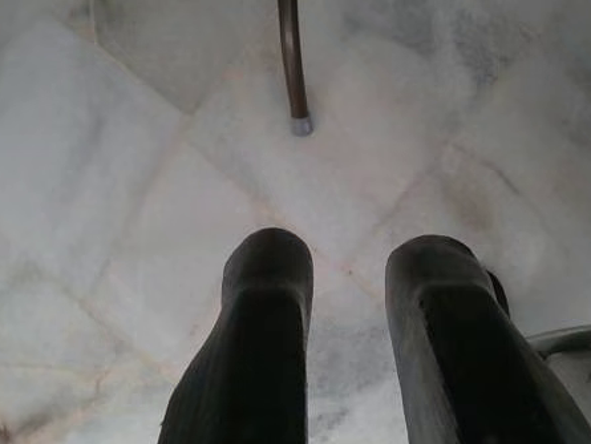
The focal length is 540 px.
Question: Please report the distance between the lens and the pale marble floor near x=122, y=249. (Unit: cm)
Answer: Estimated at 68.5 cm.

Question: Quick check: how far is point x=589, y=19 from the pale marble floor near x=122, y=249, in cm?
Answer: Around 61.4 cm.

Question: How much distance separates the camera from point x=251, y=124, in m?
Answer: Around 0.659 m.

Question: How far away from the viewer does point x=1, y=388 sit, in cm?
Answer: About 71.5 cm.

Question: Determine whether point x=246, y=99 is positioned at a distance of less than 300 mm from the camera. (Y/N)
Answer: N.

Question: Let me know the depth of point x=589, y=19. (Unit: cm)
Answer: Somewhere near 60.0 cm.

